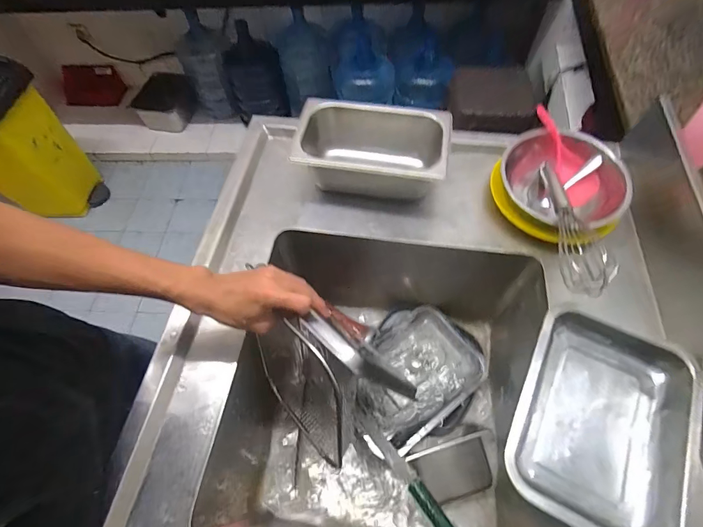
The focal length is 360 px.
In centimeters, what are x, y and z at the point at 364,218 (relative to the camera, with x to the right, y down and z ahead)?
(2.5, -8.1, 65.0)

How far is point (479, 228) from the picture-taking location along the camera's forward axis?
0.635 m

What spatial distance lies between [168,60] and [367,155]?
1757 millimetres

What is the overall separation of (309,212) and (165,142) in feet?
5.484

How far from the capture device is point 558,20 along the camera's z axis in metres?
1.191

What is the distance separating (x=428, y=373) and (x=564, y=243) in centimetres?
37.4

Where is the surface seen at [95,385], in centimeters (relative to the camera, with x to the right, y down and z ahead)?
(-32.7, 15.5, 46.1)

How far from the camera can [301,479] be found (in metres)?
0.712

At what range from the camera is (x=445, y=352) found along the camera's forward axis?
784mm

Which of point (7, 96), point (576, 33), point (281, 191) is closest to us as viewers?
point (281, 191)

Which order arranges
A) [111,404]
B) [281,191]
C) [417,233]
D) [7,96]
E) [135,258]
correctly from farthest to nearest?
1. [7,96]
2. [281,191]
3. [417,233]
4. [111,404]
5. [135,258]

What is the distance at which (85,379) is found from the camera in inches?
17.68

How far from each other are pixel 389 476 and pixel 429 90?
59.67 inches

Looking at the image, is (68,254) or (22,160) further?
(22,160)

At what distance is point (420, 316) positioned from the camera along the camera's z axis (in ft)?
2.703

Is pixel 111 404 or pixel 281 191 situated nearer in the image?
pixel 111 404

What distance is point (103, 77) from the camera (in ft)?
6.817

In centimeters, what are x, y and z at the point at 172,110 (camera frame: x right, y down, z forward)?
(-91.4, -78.7, 184.6)

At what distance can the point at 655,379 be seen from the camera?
48.5 centimetres

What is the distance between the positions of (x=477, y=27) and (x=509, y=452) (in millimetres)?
1621

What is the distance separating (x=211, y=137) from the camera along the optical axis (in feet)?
6.551

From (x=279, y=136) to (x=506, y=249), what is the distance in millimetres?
506

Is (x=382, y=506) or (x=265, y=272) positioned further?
(x=382, y=506)
